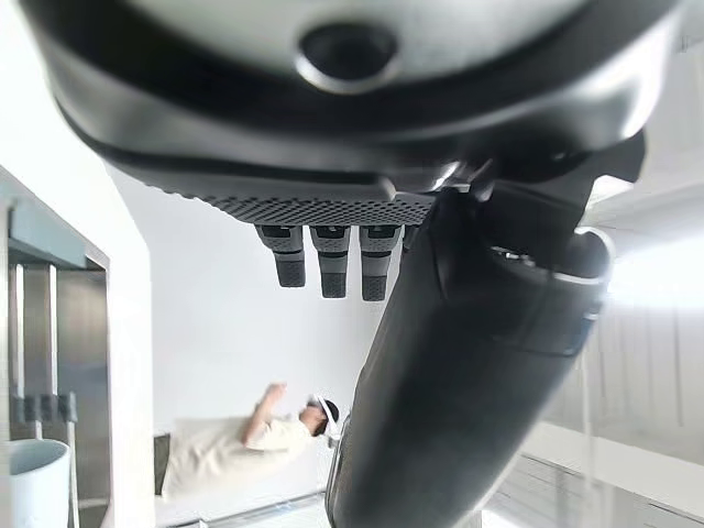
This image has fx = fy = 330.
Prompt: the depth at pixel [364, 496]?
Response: I'd say 8.4 cm.

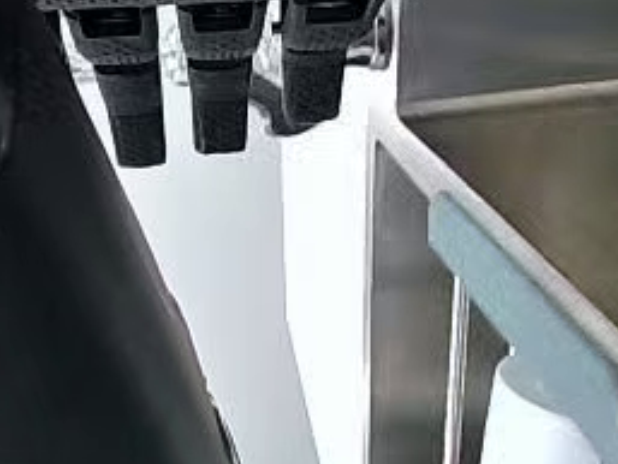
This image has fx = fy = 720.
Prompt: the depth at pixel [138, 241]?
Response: I'd say 6.7 cm.

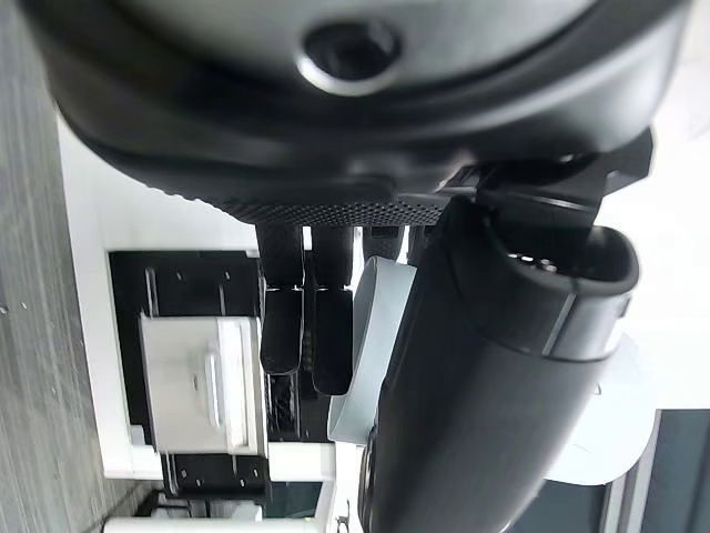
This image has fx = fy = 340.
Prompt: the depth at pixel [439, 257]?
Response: I'd say 7.3 cm.

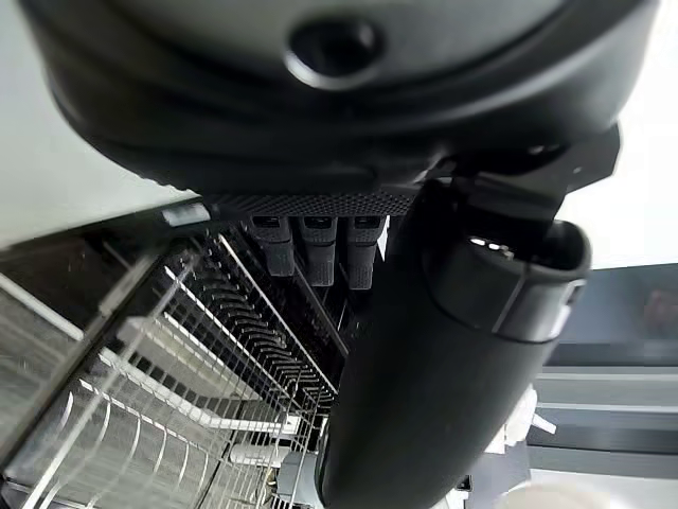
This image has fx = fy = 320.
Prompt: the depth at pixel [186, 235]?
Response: I'd say 44.0 cm.

